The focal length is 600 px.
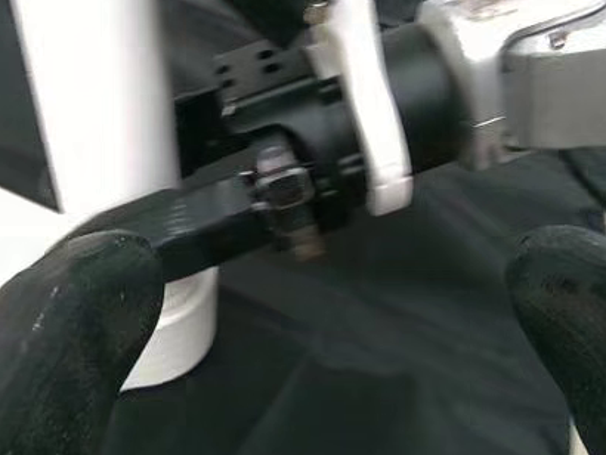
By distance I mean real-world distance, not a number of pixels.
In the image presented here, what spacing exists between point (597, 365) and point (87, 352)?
0.213ft

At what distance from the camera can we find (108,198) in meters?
0.20

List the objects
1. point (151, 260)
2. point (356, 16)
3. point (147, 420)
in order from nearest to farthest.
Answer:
1. point (151, 260)
2. point (356, 16)
3. point (147, 420)

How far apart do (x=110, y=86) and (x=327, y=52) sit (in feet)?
0.21

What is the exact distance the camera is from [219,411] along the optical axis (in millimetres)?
224

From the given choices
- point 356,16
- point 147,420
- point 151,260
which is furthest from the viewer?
point 147,420

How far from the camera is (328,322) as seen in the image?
0.26m

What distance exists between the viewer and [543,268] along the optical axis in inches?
3.61

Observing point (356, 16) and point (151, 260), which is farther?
point (356, 16)

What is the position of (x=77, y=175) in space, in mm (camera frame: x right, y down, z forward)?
(-73, -17, 192)

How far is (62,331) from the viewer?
6.7cm

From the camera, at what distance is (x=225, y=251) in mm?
186

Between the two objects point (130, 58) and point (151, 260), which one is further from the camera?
point (130, 58)

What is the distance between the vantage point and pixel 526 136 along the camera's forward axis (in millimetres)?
197

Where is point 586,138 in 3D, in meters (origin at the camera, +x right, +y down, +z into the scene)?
(0.090, -0.029, 0.193)

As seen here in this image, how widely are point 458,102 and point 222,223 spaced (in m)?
0.08

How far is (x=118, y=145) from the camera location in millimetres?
186

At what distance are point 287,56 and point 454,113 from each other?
56mm

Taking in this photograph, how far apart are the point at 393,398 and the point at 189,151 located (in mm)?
120

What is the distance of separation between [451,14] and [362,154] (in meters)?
0.05

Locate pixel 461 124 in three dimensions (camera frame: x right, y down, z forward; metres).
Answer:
(0.051, -0.033, 0.195)

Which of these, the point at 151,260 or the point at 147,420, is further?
the point at 147,420

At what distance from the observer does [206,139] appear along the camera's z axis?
0.707ft
